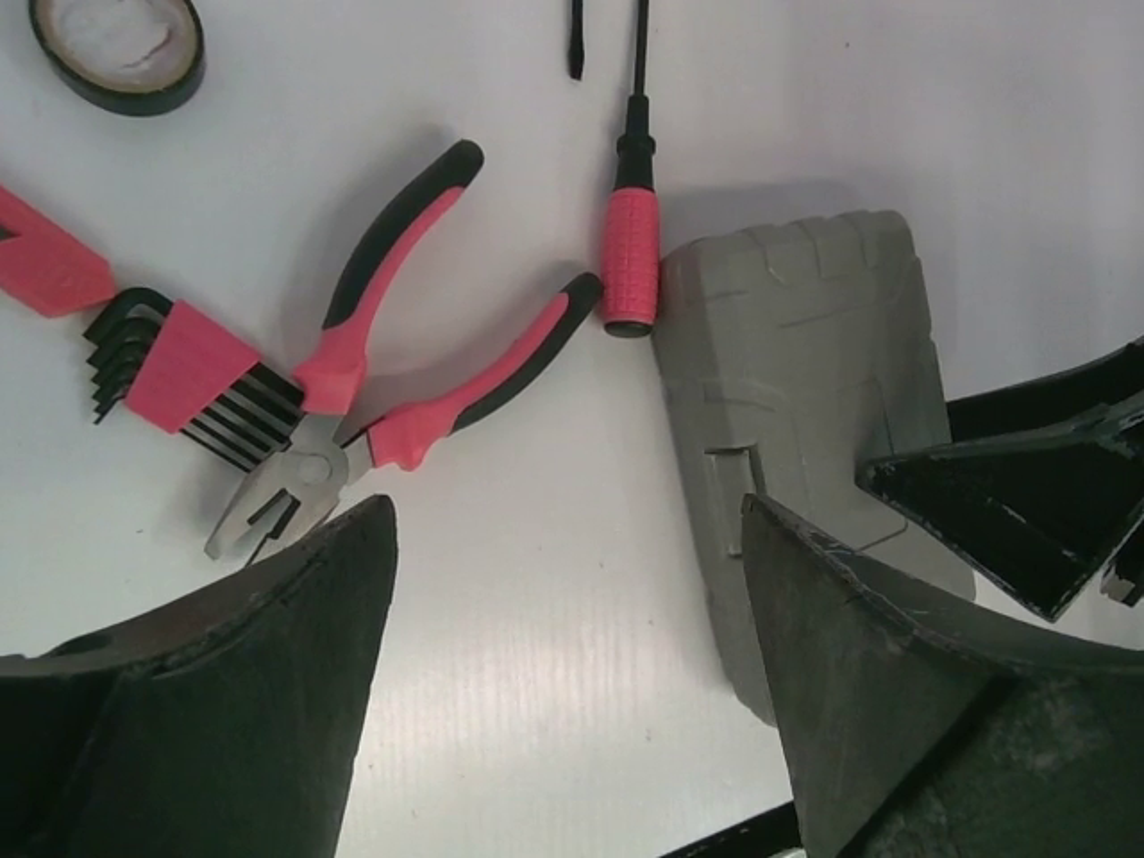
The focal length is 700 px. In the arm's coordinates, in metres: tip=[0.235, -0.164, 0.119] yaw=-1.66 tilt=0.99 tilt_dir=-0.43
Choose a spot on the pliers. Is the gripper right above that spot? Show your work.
Pliers: pixel (292, 492)
Going straight down, the gripper lands at: (432, 491)
Error right in the image ≈ -0.047 m
Error up in the image ≈ 0.003 m
Image right, in the arm's axes = (cos(yaw), sin(yaw)) = (cos(-1.66), sin(-1.66)) = (-0.089, -0.996)
Image up, in the arm's axes = (-sin(yaw), cos(yaw)) = (0.996, -0.089)
Move = error right · image right + error up · image up = -0.047 · (-0.089, -0.996) + 0.003 · (0.996, -0.089) = (0.007, 0.047) m
Target = tip + move = (0.235, -0.164) + (0.007, 0.047) = (0.242, -0.117) m
Length of the move = √(0.007² + 0.047²) = 0.048 m
Lined up (within 0.02 m)? 0.048 ≥ 0.02, so no
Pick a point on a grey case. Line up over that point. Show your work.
Grey case: pixel (796, 353)
Going straight down, the gripper lands at: (432, 491)
Error right in the image ≈ 0.125 m
Error up in the image ≈ 0.050 m
Image right, in the arm's axes = (cos(yaw), sin(yaw)) = (cos(-1.66), sin(-1.66)) = (-0.089, -0.996)
Image up, in the arm's axes = (-sin(yaw), cos(yaw)) = (0.996, -0.089)
Move = error right · image right + error up · image up = 0.125 · (-0.089, -0.996) + 0.050 · (0.996, -0.089) = (0.039, -0.129) m
Target = tip + move = (0.235, -0.164) + (0.039, -0.129) = (0.274, -0.293) m
Length of the move = √(0.039² + (-0.129)²) = 0.135 m
Lined up before the move (within 0.02 m)? 0.135 ≥ 0.02, so no
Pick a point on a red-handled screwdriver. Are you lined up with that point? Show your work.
Red-handled screwdriver: pixel (630, 269)
Going straight down, the gripper lands at: (432, 491)
Error right in the image ≈ 0.067 m
Error up in the image ≈ 0.081 m
Image right, in the arm's axes = (cos(yaw), sin(yaw)) = (cos(-1.66), sin(-1.66)) = (-0.089, -0.996)
Image up, in the arm's axes = (-sin(yaw), cos(yaw)) = (0.996, -0.089)
Move = error right · image right + error up · image up = 0.067 · (-0.089, -0.996) + 0.081 · (0.996, -0.089) = (0.075, -0.074) m
Target = tip + move = (0.235, -0.164) + (0.075, -0.074) = (0.310, -0.238) m
Length of the move = √(0.075² + (-0.074)²) = 0.105 m
Lined up (within 0.02 m)? 0.105 ≥ 0.02, so no
